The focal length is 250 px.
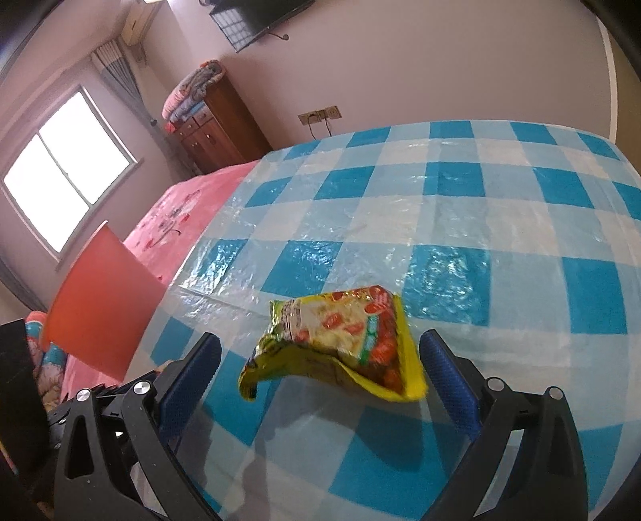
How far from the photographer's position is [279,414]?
130 millimetres

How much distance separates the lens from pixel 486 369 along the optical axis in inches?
3.94

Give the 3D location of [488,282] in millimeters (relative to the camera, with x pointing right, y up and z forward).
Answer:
(103, -10, 128)

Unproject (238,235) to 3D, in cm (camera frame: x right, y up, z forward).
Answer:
(-9.8, 3.5, 27.5)

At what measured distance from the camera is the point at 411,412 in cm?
10.4

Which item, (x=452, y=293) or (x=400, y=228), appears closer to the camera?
(x=452, y=293)

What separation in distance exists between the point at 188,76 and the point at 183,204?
4.164 ft

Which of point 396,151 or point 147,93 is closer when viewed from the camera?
point 396,151

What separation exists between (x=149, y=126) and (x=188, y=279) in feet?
8.965

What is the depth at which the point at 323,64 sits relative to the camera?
1089 mm

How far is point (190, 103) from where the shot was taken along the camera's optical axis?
1.362 meters

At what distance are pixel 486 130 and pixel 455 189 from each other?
137mm

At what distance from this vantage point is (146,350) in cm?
21.9

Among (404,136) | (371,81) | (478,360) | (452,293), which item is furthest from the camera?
(371,81)

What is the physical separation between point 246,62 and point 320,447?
2.008m

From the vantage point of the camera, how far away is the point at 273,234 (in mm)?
246

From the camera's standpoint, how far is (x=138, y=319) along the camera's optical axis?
24.8 centimetres

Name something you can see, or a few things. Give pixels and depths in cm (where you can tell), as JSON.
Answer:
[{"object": "opened yellow snack bag", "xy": [341, 341], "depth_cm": 10.1}, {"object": "bin", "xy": [100, 309]}, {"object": "wooden cabinet", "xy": [216, 132], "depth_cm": 165.4}]
